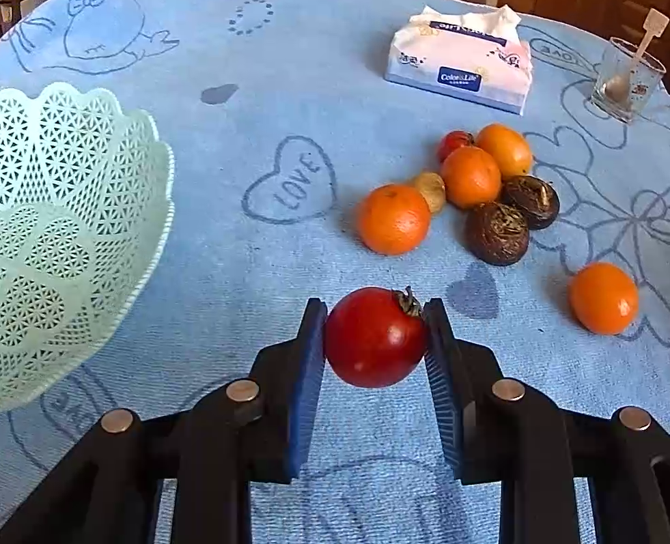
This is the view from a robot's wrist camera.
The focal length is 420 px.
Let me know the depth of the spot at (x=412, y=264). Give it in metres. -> 0.227
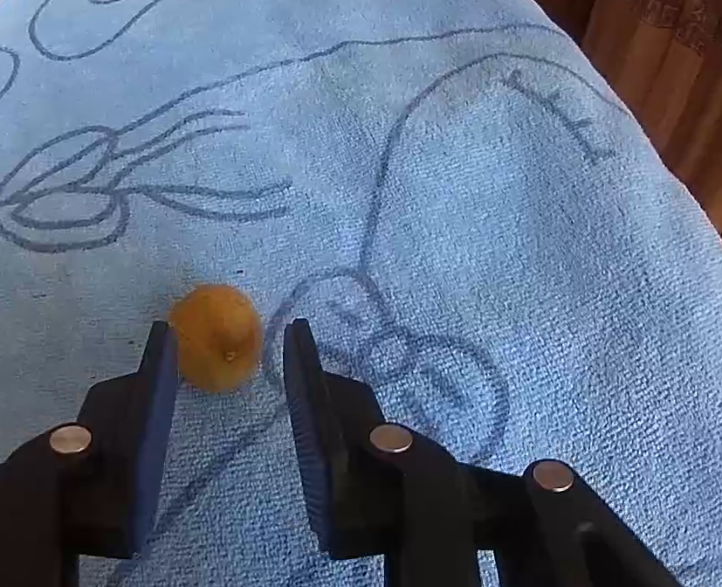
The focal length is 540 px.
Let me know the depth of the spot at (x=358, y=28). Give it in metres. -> 0.230
